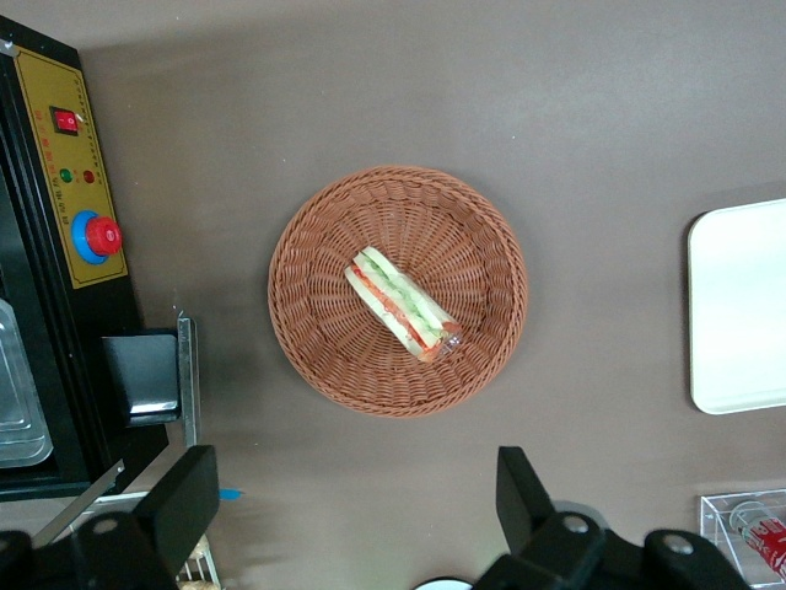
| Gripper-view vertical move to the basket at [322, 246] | up |
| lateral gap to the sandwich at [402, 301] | 2.0 cm to the right |
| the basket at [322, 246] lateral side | left |
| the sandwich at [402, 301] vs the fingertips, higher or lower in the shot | higher |
